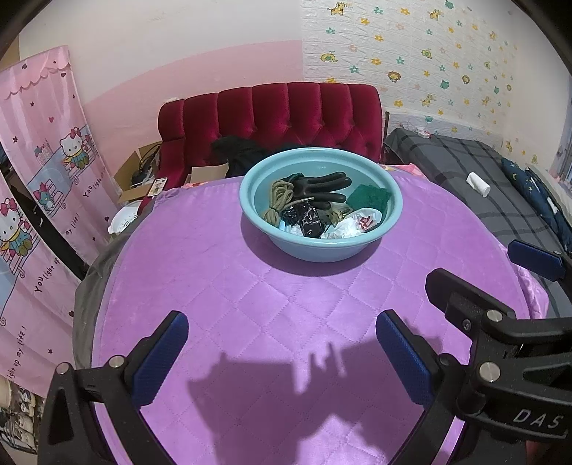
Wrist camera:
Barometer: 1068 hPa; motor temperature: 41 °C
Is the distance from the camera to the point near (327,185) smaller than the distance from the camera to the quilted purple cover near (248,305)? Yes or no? no
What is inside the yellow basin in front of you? The basin is light blue, not yellow, and it holds a coil of rope, black items, a green item and a white plastic bag.
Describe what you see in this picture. A light blue basin holding assorted items sits on a purple quilted cover in a bedroom, with a red tufted headboard behind it and black gripper fingers in the foreground.
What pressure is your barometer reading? My barometer is reading 1068 hPa.
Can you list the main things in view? Blue basin, purple quilted cover, red headboard, pink curtain, cardboard boxes, bed
